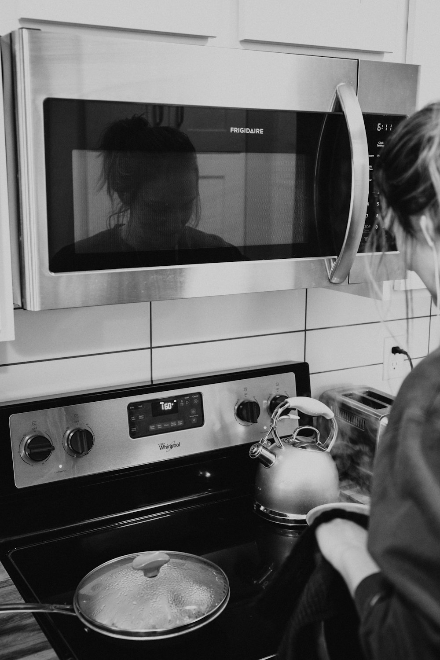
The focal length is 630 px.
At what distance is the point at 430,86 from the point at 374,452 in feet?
2.54

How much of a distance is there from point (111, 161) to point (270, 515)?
76cm

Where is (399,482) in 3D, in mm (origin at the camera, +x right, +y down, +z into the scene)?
(157, 134, 551)

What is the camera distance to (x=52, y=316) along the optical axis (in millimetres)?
1235

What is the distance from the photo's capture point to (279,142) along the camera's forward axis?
38.9 inches

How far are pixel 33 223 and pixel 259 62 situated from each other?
1.36ft

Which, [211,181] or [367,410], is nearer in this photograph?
[211,181]

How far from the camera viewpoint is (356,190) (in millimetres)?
992

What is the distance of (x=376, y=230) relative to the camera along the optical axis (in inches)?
43.2

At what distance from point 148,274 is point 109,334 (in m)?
0.39

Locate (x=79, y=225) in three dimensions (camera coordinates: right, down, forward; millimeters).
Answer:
(-196, -147, 879)

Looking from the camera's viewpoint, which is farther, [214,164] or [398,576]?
[214,164]

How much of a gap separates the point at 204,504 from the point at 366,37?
0.98 meters

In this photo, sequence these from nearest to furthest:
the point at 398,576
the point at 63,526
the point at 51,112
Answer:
1. the point at 398,576
2. the point at 51,112
3. the point at 63,526

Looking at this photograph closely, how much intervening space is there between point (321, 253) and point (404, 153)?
384mm

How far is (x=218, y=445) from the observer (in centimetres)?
137

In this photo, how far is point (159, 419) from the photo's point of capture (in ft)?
4.29

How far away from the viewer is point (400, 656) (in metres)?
0.53

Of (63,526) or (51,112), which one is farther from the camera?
(63,526)

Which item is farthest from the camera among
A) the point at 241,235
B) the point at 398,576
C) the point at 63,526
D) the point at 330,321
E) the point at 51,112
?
the point at 330,321

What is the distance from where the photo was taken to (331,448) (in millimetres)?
1448

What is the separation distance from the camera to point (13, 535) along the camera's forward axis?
1202 millimetres

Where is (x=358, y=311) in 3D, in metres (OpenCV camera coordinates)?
(0.35, -0.05, 1.61)
